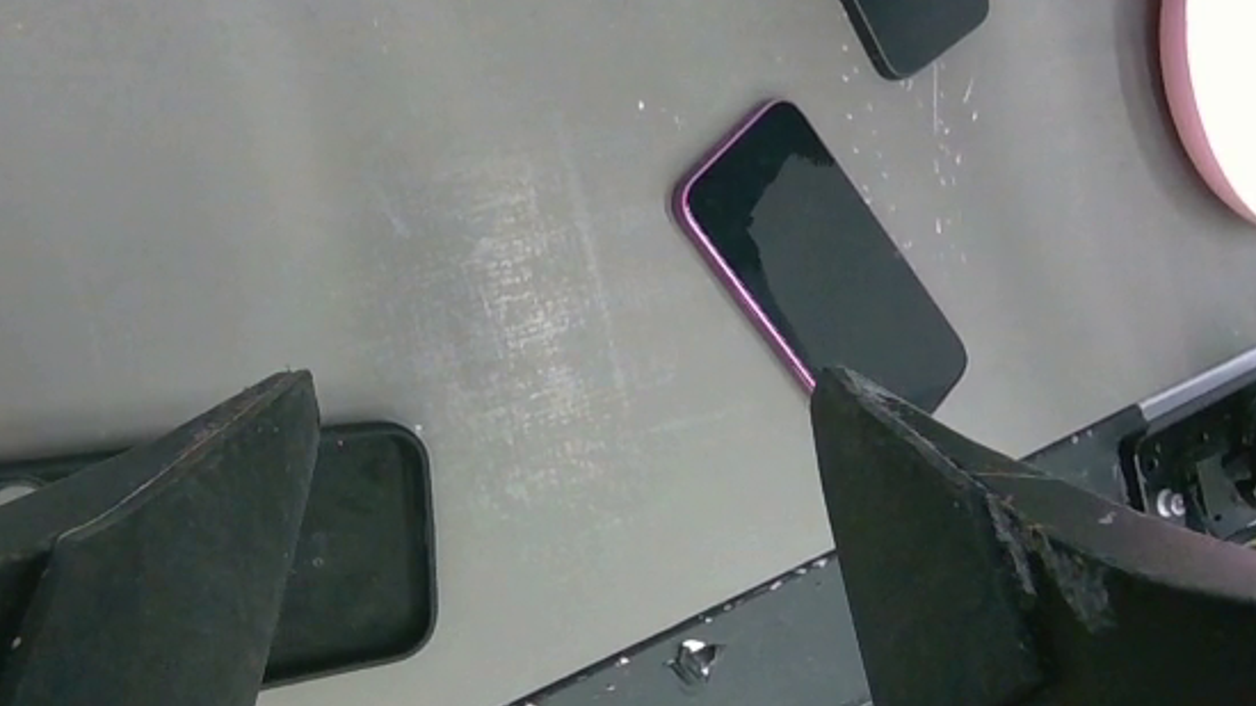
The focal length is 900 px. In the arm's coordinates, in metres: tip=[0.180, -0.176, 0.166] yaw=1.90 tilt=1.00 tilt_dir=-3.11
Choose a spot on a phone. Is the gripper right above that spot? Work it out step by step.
Phone: pixel (768, 209)
Spot straight below the gripper: (369, 367)
Gap right in the picture ≈ 0.153 m
Gap up in the picture ≈ 0.060 m
Picture right, in the arm's axes = (cos(yaw), sin(yaw)) = (cos(1.90), sin(1.90)) = (-0.323, 0.946)
Picture up, in the arm's axes = (-sin(yaw), cos(yaw)) = (-0.946, -0.323)
Move = gap right * picture right + gap up * picture up = 0.153 * (-0.323, 0.946) + 0.060 * (-0.946, -0.323) = (-0.106, 0.125) m
Goal = tip + move = (0.180, -0.176) + (-0.106, 0.125) = (0.074, -0.051) m
Length of the move = sqrt((-0.106)^2 + 0.125^2) = 0.164 m
Lined up (within 0.02 m)? 0.164 >= 0.02, so no
